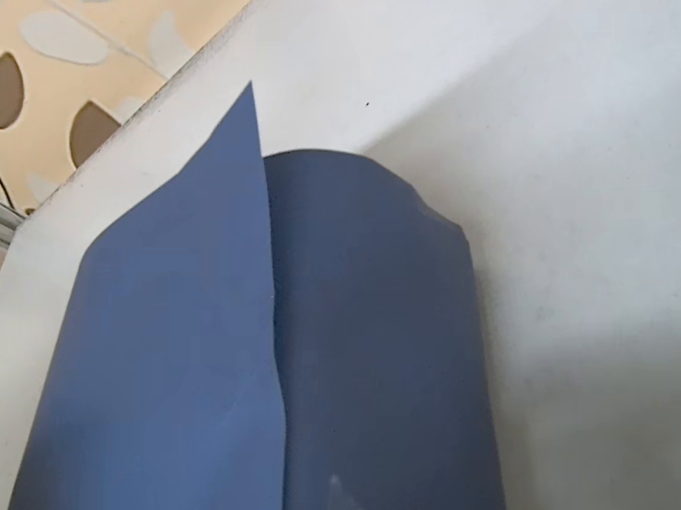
How far off is the point at (311, 354) from the point at (60, 392), in centimeters? Write numbers in words.
=> Ten centimetres
the depth at the point at (201, 256), in centimeters? Write numbers in words.
=> Fifteen centimetres
What distance is the point at (311, 354) from the camera at, in centimeters? Write numbers in words.
=> Twelve centimetres
Depth difference? the point at (14, 254) vs. the point at (547, 70). In centimeters, please. Write numbers in words.
=> Forty-three centimetres
